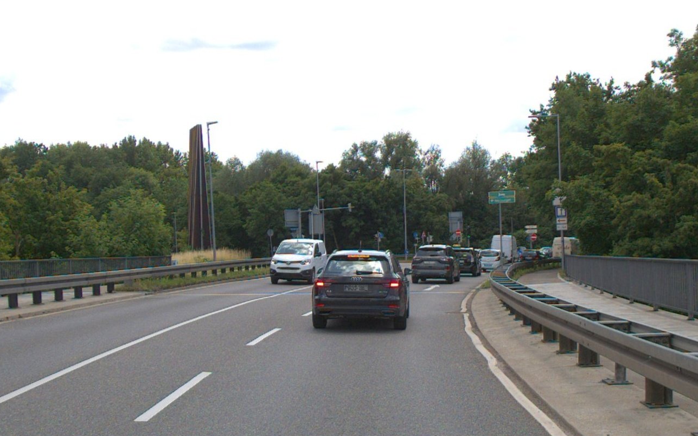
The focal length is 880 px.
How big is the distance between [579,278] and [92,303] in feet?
56.8

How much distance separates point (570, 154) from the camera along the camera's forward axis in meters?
46.7

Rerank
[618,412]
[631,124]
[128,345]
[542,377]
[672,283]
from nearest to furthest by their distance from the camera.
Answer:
[618,412]
[542,377]
[128,345]
[672,283]
[631,124]

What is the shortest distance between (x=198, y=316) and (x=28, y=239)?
21.5m

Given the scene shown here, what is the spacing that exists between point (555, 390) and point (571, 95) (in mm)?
46277

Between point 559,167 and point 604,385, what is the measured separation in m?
44.2

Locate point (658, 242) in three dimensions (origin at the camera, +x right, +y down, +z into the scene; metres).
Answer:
(12.62, 0.96, 35.94)

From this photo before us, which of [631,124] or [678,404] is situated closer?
[678,404]

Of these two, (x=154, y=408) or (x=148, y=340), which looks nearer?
(x=154, y=408)

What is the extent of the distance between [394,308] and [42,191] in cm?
2928

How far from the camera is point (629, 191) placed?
42.0 m

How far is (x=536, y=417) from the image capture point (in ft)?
25.5

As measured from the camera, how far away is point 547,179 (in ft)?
177

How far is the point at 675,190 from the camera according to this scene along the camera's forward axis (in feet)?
124

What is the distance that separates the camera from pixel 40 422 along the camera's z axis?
7.55 m

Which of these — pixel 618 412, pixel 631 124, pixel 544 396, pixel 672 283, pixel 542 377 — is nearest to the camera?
pixel 618 412

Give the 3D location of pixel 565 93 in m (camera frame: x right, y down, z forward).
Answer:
(13.11, -7.21, 53.64)

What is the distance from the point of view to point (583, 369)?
10.1 m

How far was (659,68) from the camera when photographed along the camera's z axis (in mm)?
62328

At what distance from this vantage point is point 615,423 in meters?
7.25

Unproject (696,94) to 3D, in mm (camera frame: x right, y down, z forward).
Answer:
(17680, -5974, 45074)

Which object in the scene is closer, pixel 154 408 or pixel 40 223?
pixel 154 408

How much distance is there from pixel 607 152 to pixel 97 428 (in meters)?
37.9
